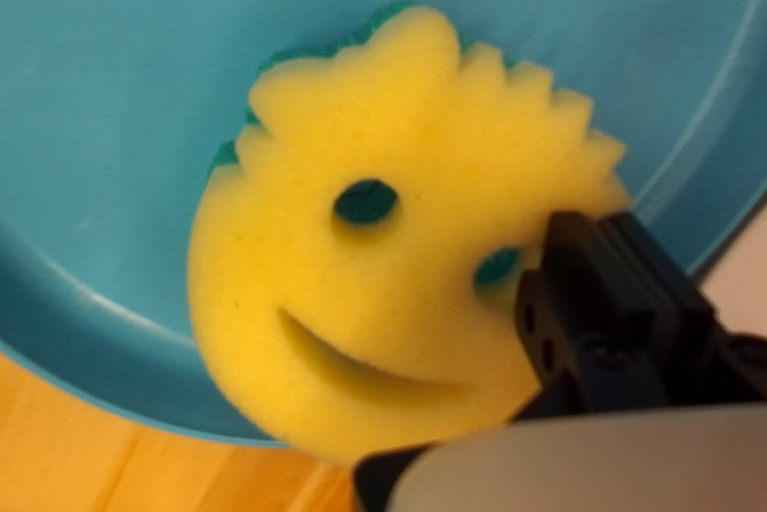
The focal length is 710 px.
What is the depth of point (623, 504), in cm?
6.9
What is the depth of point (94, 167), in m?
0.170
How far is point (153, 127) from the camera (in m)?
0.170
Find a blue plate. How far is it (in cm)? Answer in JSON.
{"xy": [24, 56], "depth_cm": 15.3}
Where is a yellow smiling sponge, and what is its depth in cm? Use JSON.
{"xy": [413, 151], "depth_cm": 14.4}
